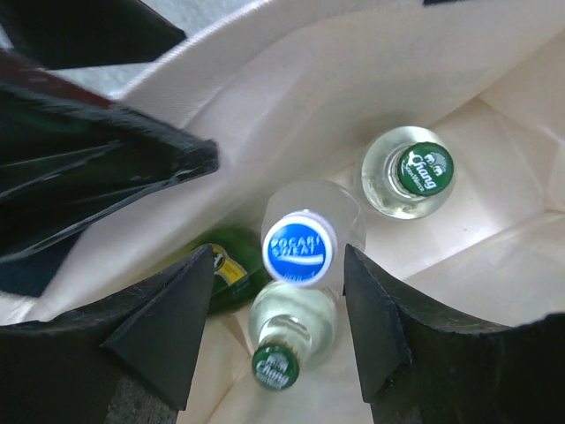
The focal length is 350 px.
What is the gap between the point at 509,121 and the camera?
294 mm

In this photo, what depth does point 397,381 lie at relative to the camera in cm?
7.2

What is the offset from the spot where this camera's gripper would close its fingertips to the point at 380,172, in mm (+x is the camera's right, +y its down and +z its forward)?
(61, -41, 62)

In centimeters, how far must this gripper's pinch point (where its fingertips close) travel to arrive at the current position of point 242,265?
11.9

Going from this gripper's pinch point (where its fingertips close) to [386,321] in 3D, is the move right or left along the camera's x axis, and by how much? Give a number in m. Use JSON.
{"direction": "right", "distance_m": 0.028}

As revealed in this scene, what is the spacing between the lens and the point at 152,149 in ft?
0.381

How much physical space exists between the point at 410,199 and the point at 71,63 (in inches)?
7.44

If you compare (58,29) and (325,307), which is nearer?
(58,29)

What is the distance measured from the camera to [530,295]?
222 millimetres

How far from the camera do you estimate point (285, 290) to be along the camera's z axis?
242 mm

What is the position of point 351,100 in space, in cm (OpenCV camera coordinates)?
(3.3, -5.8, 18.2)

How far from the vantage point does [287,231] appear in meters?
0.144

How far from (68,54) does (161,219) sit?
9.6 centimetres

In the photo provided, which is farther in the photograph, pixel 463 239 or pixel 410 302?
pixel 463 239

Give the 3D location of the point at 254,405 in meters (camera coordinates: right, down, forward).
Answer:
(-0.024, 0.136, 0.239)

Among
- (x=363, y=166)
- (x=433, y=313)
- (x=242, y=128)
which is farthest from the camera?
(x=363, y=166)

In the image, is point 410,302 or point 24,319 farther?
point 24,319

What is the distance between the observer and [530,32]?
0.148 metres

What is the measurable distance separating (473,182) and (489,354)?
1.038ft

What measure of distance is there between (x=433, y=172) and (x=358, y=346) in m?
0.098

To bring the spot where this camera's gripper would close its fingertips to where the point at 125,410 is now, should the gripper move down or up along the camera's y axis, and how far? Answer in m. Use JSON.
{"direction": "down", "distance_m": 0.025}

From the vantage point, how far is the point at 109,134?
0.105 meters

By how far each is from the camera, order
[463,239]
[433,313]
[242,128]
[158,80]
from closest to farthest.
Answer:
[433,313] → [158,80] → [242,128] → [463,239]

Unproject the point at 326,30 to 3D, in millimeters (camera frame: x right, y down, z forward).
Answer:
(13, -62, 119)

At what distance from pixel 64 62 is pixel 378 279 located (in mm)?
177

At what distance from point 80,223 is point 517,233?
32.4 centimetres

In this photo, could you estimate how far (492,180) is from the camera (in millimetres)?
318
